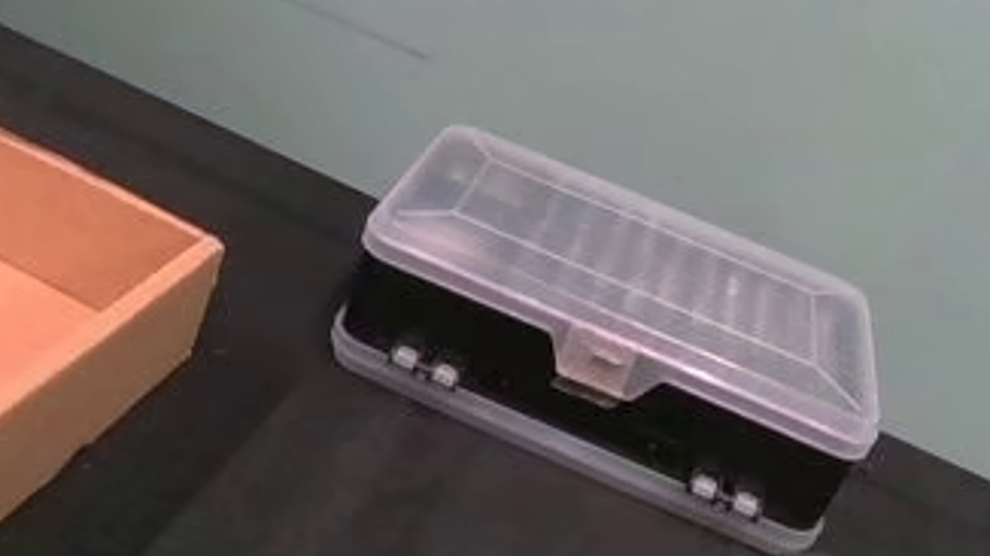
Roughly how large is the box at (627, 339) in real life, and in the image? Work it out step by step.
Physical size ≈ 15.0 cm
Edges: (365, 227), (870, 444)
Size in pixels = sqrt((870 - 365)^2 + (444 - 227)^2) = 550 px
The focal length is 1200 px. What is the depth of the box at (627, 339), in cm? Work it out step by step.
Distance = focal length * physical size / size in pixels = 1200 * 15.0 / 550 = 32.7 cm
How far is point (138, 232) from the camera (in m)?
0.34
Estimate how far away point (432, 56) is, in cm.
72.3
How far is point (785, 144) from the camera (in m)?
0.67
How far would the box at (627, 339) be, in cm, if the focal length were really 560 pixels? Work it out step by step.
Distance = focal length * physical size / size in pixels = 560 * 15.0 / 550 = 15.3 cm
